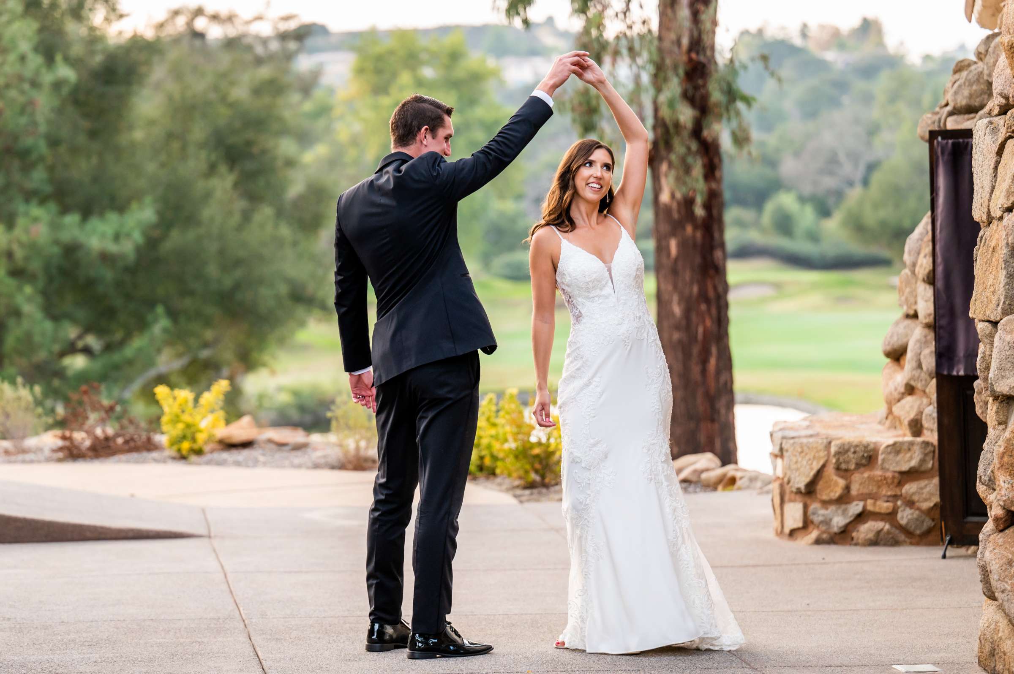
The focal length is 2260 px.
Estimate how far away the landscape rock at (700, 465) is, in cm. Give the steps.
Endpoints: (677, 476), (721, 461)
Physical size ≈ 38.8 cm
Size in the image = √((721 - 677)² + (476 - 461)²) = 46 px
Depth = focal length · physical size / size in the image = 2260 · 38.8 / 46 = 1906.3 cm
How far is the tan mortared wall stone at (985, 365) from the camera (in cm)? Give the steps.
Endpoints: (991, 344), (986, 393)
Physical size ≈ 16.9 cm
Size in the image = √((991 - 986)² + (393 - 344)²) = 49 px
Depth = focal length · physical size / size in the image = 2260 · 16.9 / 49 = 779.5 cm
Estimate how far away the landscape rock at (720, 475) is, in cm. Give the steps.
Endpoints: (699, 479), (739, 467)
Physical size ≈ 33.7 cm
Size in the image = √((739 - 699)² + (479 - 467)²) = 42 px
Depth = focal length · physical size / size in the image = 2260 · 33.7 / 42 = 1813.4 cm
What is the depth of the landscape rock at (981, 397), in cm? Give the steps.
Endpoints: (979, 378), (985, 421)
Physical size ≈ 14.9 cm
Size in the image = √((985 - 979)² + (421 - 378)²) = 43 px
Depth = focal length · physical size / size in the image = 2260 · 14.9 / 43 = 783.1 cm
